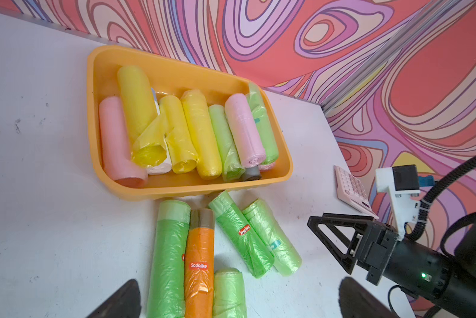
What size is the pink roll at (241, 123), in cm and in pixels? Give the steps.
Real span ≈ 13.6 cm
Opposite edges: (231, 95), (256, 165)
Apparent span = sqrt((256 - 231)^2 + (165 - 95)^2) = 74 px
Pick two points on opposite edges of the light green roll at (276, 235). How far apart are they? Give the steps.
Real span ≈ 3.9 cm
Opposite edges: (264, 243), (283, 231)
Apparent span = sqrt((283 - 264)^2 + (243 - 231)^2) = 22 px
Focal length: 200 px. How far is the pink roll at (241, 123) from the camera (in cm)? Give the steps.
Distance from the camera = focal length * real span / apparent span = 200 * 13.6 / 74 = 36.8 cm
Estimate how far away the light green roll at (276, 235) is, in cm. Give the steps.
Distance from the camera = focal length * real span / apparent span = 200 * 3.9 / 22 = 35.5 cm
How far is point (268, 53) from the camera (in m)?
0.568
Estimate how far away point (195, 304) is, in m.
0.260
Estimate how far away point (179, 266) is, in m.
0.274
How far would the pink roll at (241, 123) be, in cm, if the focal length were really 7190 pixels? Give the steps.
Distance from the camera = focal length * real span / apparent span = 7190 * 13.6 / 74 = 1321.4 cm
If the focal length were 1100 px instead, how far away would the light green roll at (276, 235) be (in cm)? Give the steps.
Distance from the camera = focal length * real span / apparent span = 1100 * 3.9 / 22 = 195.0 cm
